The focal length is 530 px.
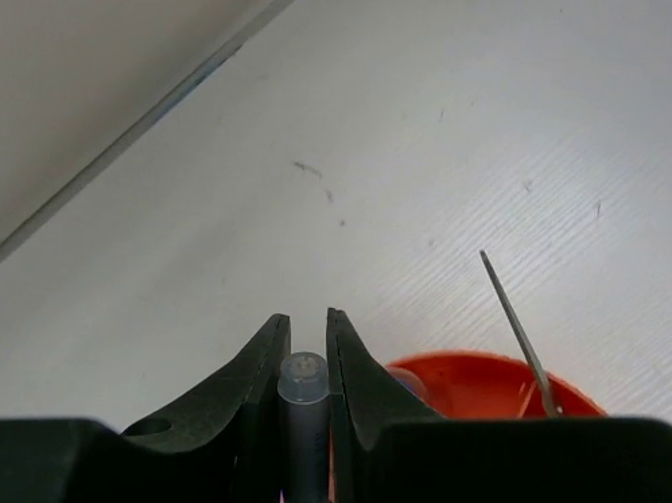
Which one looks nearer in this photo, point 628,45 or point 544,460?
point 544,460

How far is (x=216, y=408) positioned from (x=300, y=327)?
0.860ft

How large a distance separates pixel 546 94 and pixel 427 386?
20.5 centimetres

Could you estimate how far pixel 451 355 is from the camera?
8.84 inches

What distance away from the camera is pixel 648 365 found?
28.2 cm

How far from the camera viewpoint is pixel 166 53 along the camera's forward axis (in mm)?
412

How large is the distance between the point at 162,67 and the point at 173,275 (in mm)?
169

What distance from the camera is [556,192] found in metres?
0.32

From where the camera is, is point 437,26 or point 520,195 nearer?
point 520,195

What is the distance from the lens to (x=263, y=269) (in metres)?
0.36

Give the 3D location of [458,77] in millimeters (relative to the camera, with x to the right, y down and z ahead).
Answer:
(81, -115, 354)

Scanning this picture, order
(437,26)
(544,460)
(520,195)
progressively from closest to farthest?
1. (544,460)
2. (520,195)
3. (437,26)

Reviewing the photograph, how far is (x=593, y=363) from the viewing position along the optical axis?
28.9 centimetres

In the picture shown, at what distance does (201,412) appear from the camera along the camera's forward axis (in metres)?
0.08

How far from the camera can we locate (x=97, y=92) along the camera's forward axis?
40.0 centimetres

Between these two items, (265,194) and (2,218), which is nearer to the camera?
(265,194)

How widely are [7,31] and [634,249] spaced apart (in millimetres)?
396

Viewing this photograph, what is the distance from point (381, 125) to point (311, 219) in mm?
79

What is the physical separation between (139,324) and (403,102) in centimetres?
24.2

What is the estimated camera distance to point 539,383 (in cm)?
21.6

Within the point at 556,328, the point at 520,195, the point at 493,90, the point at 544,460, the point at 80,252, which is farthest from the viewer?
the point at 80,252

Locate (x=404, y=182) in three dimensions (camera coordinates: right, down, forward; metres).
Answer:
(0.044, -0.045, 0.347)

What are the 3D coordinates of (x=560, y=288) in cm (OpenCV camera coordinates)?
(12.8, 2.1, 30.3)
